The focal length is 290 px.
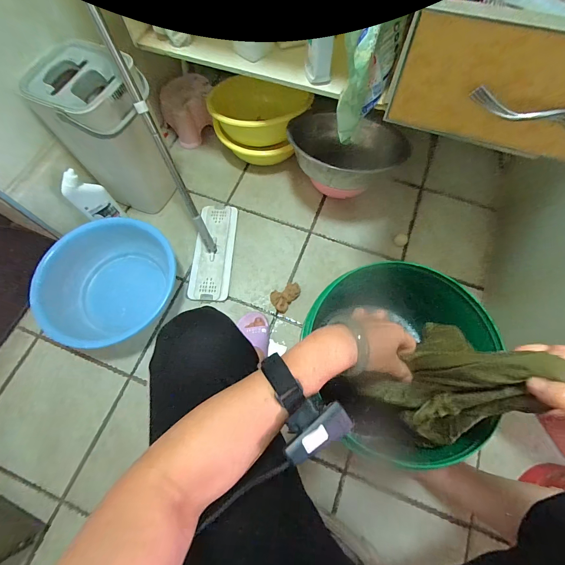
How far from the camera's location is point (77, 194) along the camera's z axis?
78.3 centimetres

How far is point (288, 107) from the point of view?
105.2cm

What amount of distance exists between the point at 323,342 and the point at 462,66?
1.231ft

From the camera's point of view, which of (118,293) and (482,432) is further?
(118,293)

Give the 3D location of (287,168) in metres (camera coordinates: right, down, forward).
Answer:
(0.018, -0.414, 1.058)

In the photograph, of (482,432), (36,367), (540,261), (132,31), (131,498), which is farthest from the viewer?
(36,367)

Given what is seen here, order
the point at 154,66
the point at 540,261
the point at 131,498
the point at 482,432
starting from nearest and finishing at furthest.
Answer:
1. the point at 131,498
2. the point at 482,432
3. the point at 540,261
4. the point at 154,66

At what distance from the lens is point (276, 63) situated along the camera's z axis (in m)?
0.719

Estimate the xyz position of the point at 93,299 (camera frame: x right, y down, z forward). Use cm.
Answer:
(-56.3, 5.1, 87.2)

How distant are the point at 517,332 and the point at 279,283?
596 millimetres

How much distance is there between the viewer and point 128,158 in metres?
0.823

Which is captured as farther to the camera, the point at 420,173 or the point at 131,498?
the point at 420,173

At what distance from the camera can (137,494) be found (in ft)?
0.720

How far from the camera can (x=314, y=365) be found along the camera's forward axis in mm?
296

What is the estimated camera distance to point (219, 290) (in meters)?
0.869

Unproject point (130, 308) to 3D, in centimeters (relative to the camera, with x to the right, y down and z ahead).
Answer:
(-47.5, 8.2, 91.3)

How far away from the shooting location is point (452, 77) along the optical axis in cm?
37.3

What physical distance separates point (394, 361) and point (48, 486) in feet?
2.886

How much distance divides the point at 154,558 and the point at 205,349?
211 mm

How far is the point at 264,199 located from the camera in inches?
39.91

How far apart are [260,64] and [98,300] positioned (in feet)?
2.591

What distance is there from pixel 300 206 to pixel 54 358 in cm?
86.5

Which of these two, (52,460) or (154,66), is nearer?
(52,460)
